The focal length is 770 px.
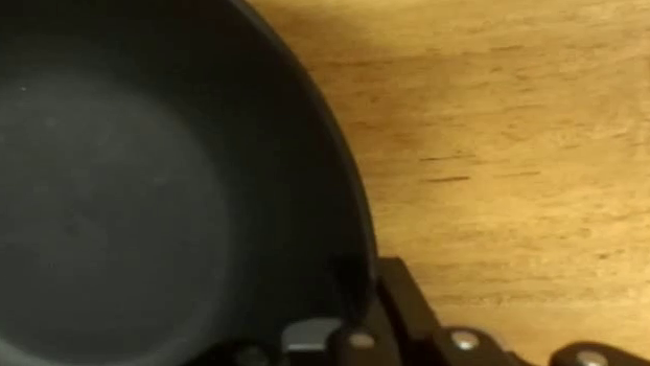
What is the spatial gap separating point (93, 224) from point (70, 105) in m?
0.04

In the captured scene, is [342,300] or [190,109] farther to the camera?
[190,109]

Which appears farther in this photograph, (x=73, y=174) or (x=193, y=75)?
(x=73, y=174)

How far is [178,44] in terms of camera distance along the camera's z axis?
178 millimetres

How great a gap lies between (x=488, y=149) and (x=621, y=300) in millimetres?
59

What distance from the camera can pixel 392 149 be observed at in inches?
8.78

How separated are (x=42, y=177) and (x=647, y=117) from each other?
0.545 ft

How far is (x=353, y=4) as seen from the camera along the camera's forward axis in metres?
0.21

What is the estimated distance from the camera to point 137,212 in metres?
0.22

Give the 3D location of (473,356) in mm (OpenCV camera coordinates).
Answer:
(24, 28, 126)

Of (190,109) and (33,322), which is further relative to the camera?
(33,322)

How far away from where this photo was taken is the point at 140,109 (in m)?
0.21

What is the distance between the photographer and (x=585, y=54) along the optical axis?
214 millimetres

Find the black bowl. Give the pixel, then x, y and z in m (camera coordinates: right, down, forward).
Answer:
[78, 214], at (-0.072, 0.009, 0.216)

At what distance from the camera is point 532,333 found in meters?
0.23

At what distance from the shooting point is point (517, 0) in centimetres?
21.2

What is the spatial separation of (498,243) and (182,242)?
0.09 metres

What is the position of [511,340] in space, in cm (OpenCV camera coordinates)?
(5.5, 4.7, 23.5)
